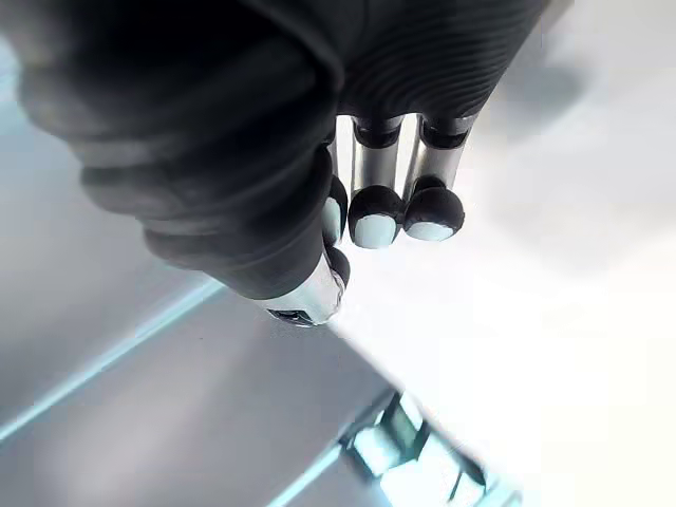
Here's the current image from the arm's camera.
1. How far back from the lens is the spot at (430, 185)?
131 millimeters
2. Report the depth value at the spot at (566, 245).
170 millimeters
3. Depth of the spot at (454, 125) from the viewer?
105 millimeters
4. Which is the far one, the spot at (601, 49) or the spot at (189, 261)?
The spot at (601, 49)
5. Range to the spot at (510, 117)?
148 millimeters
